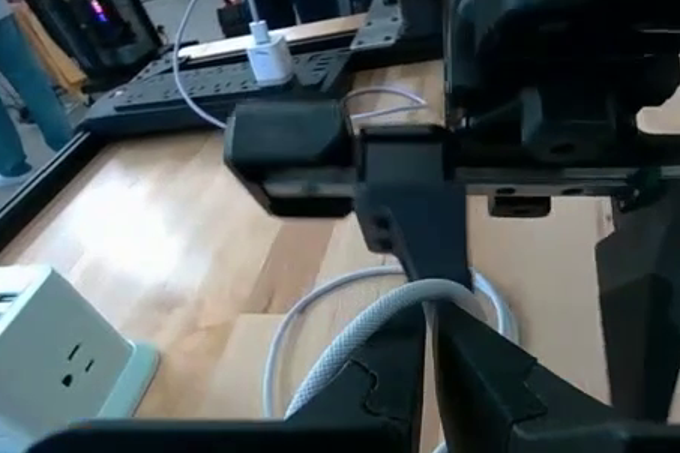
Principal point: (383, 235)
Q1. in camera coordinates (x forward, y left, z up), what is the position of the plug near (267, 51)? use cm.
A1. [43.9, 10.4, 16.6]

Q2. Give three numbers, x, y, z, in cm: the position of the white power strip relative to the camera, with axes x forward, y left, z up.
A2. [21.7, 16.3, -6.0]

